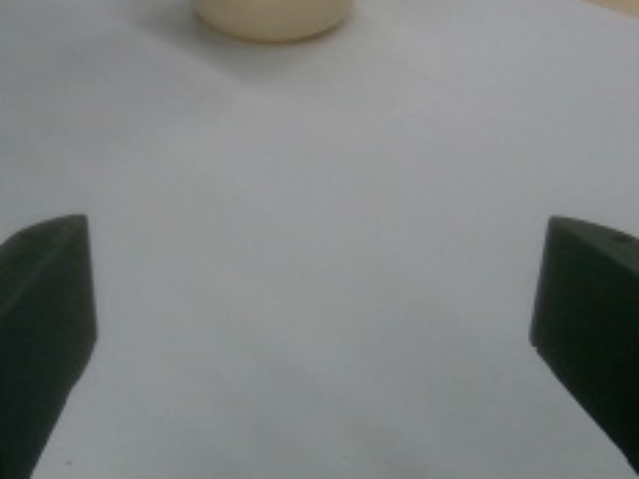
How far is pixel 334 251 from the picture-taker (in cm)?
23.5

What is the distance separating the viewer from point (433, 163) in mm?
277

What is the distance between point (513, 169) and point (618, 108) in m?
0.084

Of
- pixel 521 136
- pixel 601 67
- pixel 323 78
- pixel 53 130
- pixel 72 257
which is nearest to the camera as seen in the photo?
pixel 72 257

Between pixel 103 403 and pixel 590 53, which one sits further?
pixel 590 53

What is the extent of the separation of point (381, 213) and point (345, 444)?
0.101m

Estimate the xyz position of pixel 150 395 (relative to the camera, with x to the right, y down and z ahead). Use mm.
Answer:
(-53, 49, 187)

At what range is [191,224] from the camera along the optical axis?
0.782ft

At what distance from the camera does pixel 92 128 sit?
0.276 m

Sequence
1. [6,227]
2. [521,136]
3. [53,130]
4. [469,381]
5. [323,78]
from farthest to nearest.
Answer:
[323,78], [521,136], [53,130], [6,227], [469,381]

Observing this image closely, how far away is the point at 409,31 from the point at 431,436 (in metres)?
0.256

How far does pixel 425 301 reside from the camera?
0.221 meters

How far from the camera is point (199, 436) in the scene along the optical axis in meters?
0.179

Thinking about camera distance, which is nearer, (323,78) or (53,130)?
(53,130)

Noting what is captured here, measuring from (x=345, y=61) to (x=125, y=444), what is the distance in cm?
23.6

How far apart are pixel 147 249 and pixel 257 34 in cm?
16.3

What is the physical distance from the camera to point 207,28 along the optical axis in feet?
1.147

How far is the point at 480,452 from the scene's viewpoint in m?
0.184

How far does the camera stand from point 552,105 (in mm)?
315

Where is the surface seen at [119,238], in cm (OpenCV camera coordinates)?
(-7.9, -0.1, 23.0)

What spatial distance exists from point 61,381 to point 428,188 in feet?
0.666

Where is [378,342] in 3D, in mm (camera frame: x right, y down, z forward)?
(19, 35, 208)
